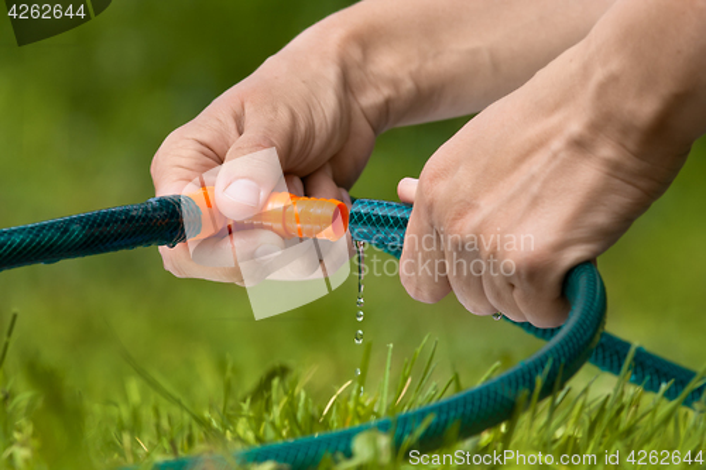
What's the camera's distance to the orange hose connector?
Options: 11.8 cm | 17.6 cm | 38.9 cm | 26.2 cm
38.9 cm
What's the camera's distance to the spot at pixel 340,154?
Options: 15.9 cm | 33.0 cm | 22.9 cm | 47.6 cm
47.6 cm
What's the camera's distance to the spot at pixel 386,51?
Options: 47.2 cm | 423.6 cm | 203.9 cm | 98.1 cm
47.2 cm
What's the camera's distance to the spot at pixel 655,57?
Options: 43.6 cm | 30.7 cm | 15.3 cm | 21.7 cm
30.7 cm
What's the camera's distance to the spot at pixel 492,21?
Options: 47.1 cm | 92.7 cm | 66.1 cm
47.1 cm
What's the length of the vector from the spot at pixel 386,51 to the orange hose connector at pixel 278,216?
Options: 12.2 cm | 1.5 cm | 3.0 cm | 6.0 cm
12.2 cm
